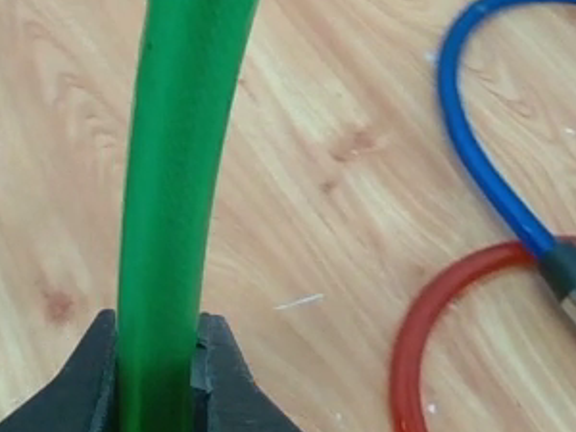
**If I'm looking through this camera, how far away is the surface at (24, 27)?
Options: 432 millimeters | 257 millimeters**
432 millimeters

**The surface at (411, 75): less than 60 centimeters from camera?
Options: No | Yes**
Yes

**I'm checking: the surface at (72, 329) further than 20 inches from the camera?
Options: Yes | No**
No

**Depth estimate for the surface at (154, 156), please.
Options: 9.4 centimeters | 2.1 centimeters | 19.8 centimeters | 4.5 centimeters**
9.4 centimeters

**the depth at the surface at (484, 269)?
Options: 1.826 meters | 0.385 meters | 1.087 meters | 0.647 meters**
0.385 meters

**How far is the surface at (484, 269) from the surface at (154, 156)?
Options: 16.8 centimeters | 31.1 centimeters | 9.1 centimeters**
31.1 centimeters

